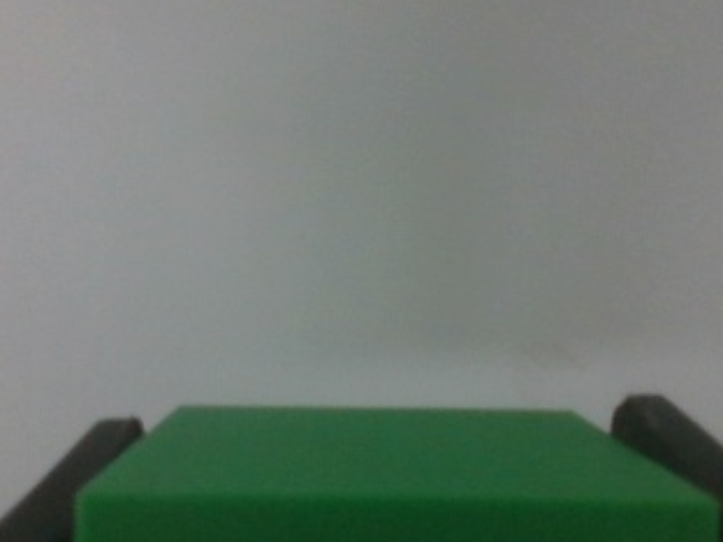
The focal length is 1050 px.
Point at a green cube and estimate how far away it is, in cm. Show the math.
Location: (288, 526)
Edges: (77, 526), (717, 526)
Size in pixels = 717 − 77 = 640 px
Actual size ≈ 5.4 cm
Distance = focal length × actual size ÷ size in pixels = 1050 × 5.4 ÷ 640 = 8.9 cm
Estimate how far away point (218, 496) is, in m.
0.090
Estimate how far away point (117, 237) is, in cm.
17.7
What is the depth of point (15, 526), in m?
0.092
